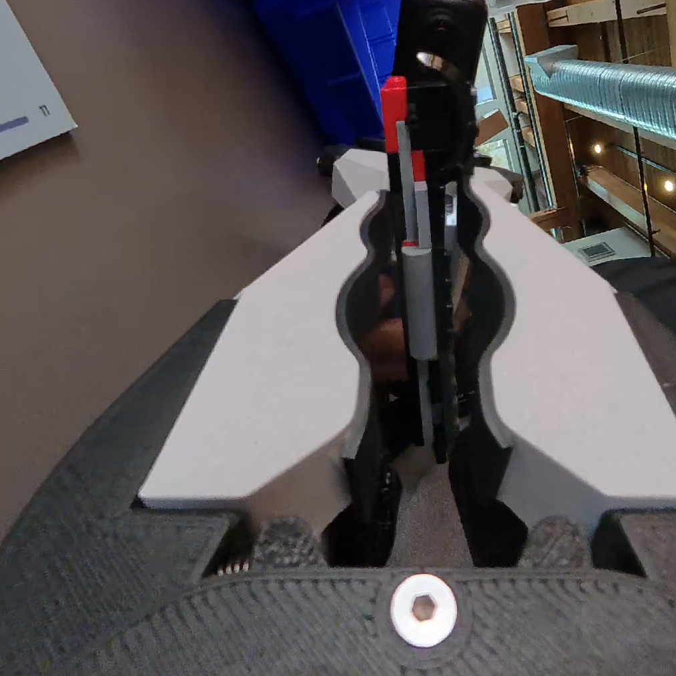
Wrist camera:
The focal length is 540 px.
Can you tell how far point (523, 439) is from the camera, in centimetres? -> That's 7.0 cm.
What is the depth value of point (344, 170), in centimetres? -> The camera is 19.0 cm from point (344, 170).
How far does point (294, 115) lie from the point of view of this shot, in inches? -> About 14.2 in from the camera.
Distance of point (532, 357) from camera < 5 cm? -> no
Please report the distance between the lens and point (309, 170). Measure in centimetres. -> Depth: 36.0 cm.
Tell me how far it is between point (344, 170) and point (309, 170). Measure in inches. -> Approximately 7.1 in.
